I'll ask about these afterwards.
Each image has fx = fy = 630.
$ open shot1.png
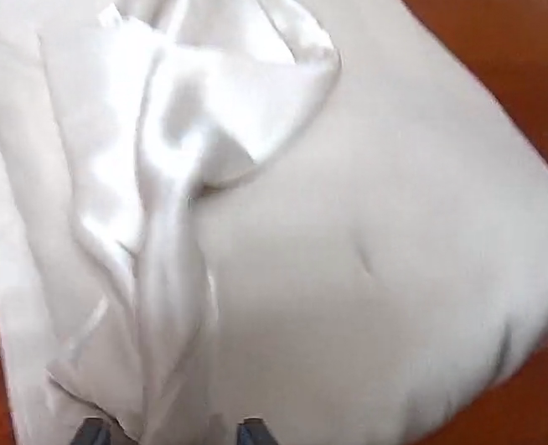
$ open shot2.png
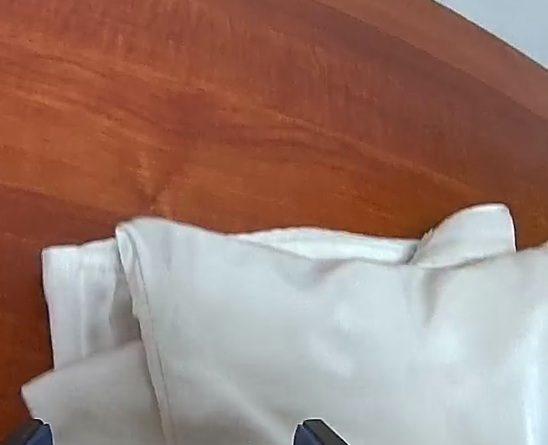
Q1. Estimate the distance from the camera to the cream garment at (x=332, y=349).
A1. 24.0 centimetres.

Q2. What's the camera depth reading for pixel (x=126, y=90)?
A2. 30.8 centimetres.

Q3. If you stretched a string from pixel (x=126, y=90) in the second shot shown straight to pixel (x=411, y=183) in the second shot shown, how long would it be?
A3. 17.8 centimetres.

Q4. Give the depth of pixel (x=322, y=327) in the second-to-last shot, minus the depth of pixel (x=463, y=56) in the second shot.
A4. -33.8 centimetres.

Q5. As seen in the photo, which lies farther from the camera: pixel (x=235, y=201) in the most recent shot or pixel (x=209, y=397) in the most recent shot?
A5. Pixel (x=235, y=201) in the most recent shot.

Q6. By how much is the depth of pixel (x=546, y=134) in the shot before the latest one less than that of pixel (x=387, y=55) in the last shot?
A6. 10.2 centimetres.

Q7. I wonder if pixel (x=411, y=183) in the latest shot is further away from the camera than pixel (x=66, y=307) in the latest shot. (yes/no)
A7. Yes.

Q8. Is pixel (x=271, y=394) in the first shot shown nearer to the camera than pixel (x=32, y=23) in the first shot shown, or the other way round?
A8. Pixel (x=271, y=394) in the first shot shown.

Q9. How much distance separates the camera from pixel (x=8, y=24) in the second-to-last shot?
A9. 28.7 centimetres.

